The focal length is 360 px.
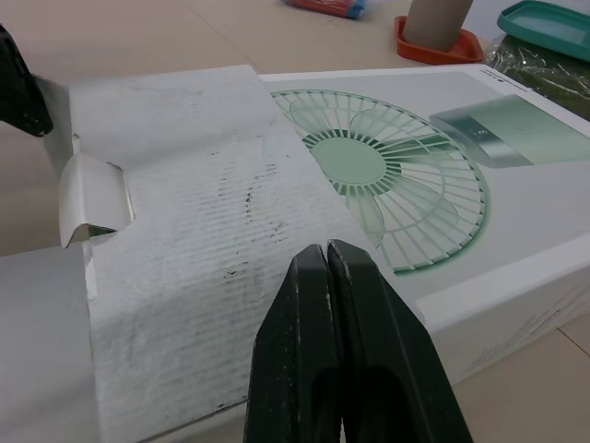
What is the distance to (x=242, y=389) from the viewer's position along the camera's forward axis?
0.08 metres

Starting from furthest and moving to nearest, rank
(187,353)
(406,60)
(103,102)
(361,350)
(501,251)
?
(406,60) > (103,102) > (501,251) > (187,353) > (361,350)

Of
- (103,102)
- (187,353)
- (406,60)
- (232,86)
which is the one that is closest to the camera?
(187,353)

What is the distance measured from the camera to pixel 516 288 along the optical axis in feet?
0.35

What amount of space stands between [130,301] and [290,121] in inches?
3.92

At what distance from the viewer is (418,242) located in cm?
11.6

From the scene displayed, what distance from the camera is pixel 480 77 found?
21.9 cm

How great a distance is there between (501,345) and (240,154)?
0.441 ft

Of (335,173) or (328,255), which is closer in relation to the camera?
(328,255)

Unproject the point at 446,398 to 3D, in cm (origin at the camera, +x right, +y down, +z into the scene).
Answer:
(2.4, 2.7, 5.7)

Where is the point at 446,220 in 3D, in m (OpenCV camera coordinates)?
(0.051, -0.001, 0.124)

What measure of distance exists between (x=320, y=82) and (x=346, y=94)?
0.052ft

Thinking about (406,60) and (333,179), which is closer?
(333,179)

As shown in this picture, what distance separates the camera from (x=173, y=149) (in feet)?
0.43

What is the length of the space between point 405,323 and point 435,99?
15.6 cm

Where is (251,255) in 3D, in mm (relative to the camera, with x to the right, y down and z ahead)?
(-13, 9, 104)

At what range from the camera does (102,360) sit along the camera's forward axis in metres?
0.08

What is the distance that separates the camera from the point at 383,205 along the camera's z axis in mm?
126

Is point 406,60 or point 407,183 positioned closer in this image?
point 407,183

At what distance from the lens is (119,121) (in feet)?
0.46

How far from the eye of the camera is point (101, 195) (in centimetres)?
11.2

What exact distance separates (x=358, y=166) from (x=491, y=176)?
0.182 ft

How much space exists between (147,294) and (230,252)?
25mm
